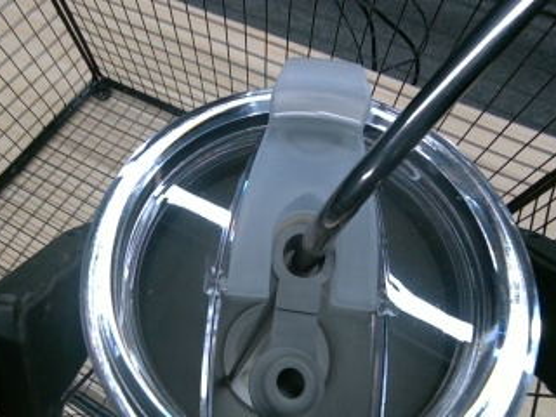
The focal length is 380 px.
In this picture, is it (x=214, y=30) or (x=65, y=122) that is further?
(x=214, y=30)

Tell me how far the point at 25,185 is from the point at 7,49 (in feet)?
0.51

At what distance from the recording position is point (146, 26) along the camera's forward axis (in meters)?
0.35

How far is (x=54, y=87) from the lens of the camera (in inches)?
12.34

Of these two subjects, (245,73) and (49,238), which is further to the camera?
(245,73)

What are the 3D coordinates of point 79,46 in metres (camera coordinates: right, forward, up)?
(-0.154, 0.283, 0.126)

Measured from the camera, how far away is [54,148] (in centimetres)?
28.8

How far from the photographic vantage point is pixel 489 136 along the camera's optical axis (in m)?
0.31

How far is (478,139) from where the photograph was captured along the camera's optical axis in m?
0.31

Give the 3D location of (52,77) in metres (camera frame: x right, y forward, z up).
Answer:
(-0.197, 0.320, 0.115)

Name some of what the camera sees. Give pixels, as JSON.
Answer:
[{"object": "clear lid", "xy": [311, 287]}]

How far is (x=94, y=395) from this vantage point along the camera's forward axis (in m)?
0.21

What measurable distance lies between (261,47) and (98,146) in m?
0.17

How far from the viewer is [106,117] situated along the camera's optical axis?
30.3cm

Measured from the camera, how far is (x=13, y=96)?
31.1 cm

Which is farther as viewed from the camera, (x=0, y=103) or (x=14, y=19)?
(x=14, y=19)

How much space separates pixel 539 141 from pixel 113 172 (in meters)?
0.34

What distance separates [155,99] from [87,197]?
0.10 m
